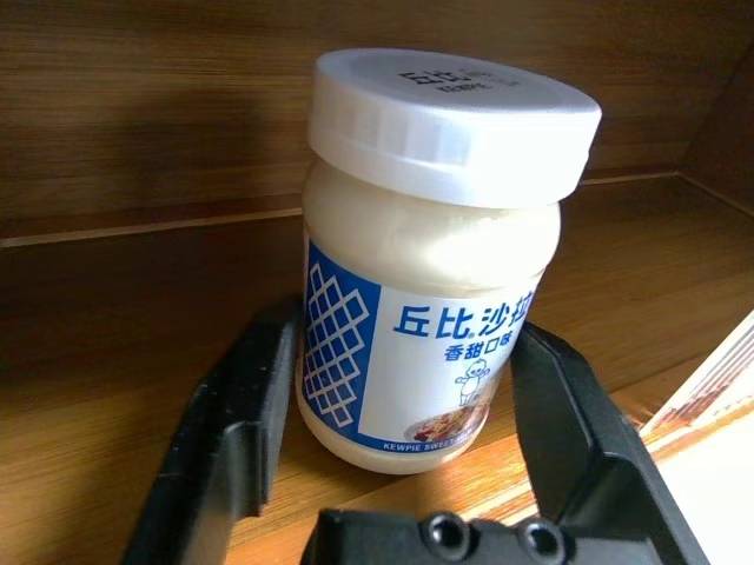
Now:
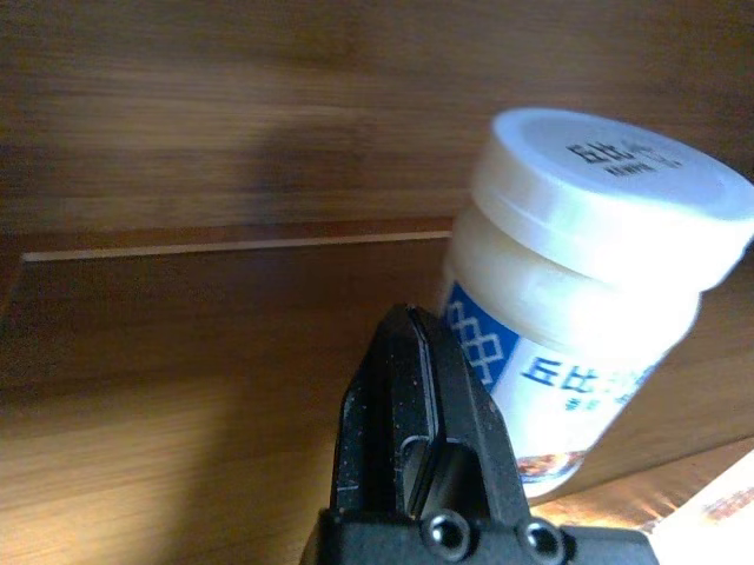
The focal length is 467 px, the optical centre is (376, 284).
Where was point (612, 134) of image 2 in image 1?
moved
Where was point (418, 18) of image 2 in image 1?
out of view
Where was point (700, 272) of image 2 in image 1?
moved
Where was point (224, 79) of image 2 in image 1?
[210, 54]
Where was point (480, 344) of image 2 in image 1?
moved
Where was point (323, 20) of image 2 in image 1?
out of view
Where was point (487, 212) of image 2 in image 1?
moved
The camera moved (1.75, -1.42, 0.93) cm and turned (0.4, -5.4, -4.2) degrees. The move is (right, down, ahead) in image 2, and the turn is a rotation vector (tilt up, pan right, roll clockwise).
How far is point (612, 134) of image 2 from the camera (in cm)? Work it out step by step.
Match in image 1: it moved, so can't triangulate
Depth by eye ≈ 9.1 cm
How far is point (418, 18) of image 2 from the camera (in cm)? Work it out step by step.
Match in image 1: out of view, so can't triangulate
Depth by eye ≈ 18.9 cm
